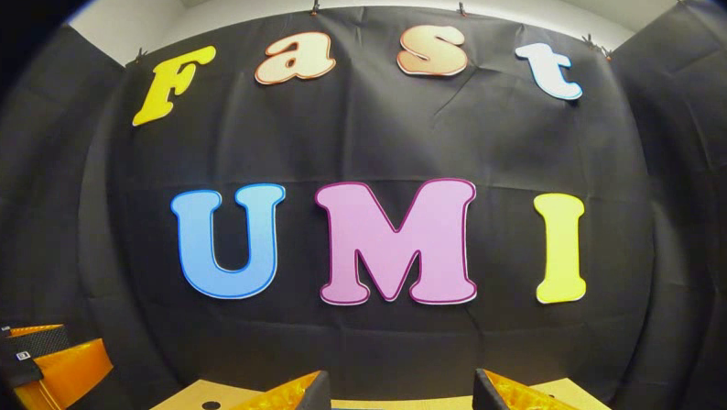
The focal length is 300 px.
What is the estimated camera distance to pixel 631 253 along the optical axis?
0.572 m

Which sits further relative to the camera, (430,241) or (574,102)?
(574,102)

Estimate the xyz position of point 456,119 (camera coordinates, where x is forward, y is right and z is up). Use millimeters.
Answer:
(677, 221, 247)

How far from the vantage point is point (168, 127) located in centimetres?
68.5

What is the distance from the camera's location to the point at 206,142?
714 mm

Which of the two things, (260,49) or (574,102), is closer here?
(574,102)

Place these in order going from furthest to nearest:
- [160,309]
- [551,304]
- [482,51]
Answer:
[482,51]
[160,309]
[551,304]

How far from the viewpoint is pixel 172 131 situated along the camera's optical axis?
27.10 inches

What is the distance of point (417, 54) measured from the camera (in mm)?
739

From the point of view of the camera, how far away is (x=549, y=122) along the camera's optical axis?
0.669m

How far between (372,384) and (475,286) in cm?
37.4

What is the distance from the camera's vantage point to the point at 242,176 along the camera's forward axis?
69.1 cm

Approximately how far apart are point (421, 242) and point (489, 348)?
333 mm

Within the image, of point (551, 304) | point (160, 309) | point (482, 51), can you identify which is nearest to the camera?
point (551, 304)

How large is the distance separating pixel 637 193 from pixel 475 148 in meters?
0.572

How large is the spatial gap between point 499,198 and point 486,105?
294 mm

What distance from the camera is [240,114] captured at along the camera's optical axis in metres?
0.731

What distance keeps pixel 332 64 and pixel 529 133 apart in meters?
0.569

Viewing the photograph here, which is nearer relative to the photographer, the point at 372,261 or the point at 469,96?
the point at 372,261

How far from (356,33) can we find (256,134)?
0.458 metres

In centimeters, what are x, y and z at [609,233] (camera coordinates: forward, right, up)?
(59.0, 66.4, -5.8)

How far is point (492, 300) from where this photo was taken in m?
0.577

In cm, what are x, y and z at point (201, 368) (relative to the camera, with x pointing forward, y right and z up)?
(63.3, -49.7, -50.2)
